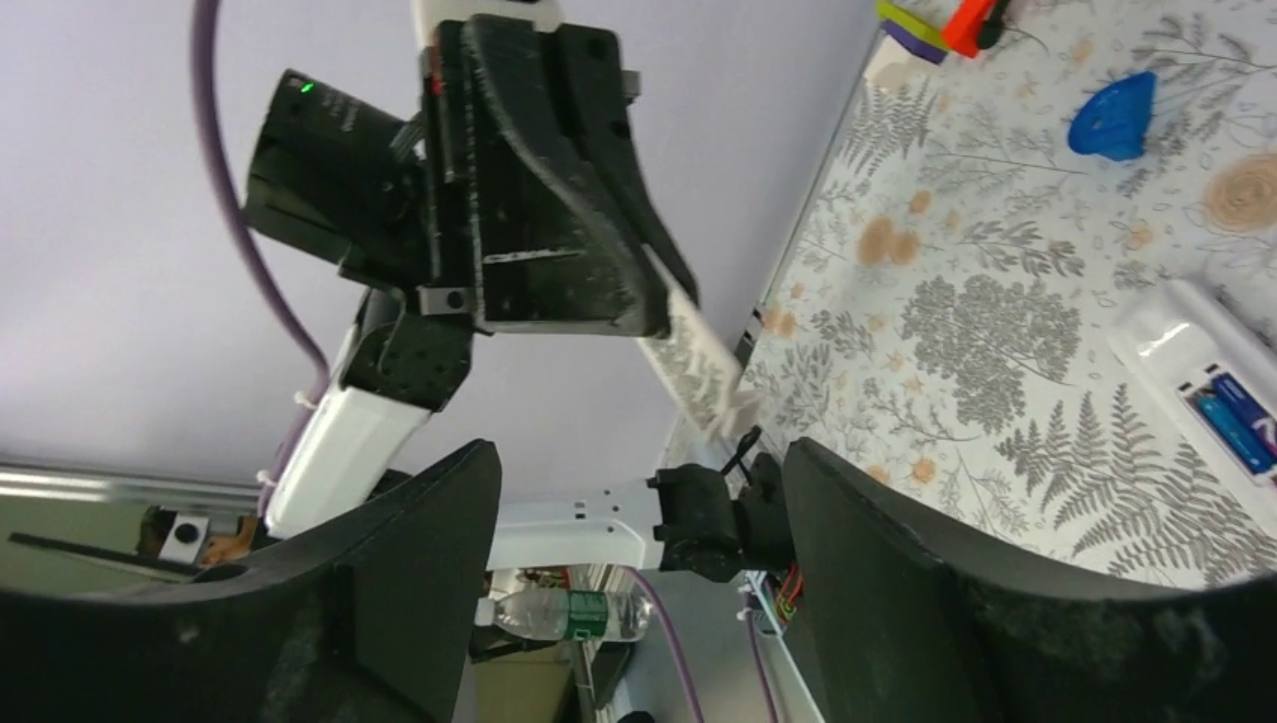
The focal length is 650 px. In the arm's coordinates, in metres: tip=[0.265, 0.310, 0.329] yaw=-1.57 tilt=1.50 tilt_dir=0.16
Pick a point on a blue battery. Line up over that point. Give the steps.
Blue battery: pixel (1243, 437)
Spot straight below the gripper: right of the picture
Error right in the picture ≈ -0.014 m
Error up in the picture ≈ 0.059 m
Picture right, in the arm's axes = (cos(yaw), sin(yaw)) = (cos(-1.57), sin(-1.57)) = (0.001, -1.000)
Picture up, in the arm's axes = (-sin(yaw), cos(yaw)) = (1.000, 0.001)
Move = error right · picture right + error up · picture up = -0.014 · (0.001, -1.000) + 0.059 · (1.000, 0.001) = (0.059, 0.014) m
New position = tip + move = (0.265, 0.310) + (0.059, 0.014) = (0.324, 0.324) m
Distance to move = √(0.059² + 0.014²) = 0.061 m
Lined up before moving (within 0.02 m)? 0.061 ≥ 0.02, so no
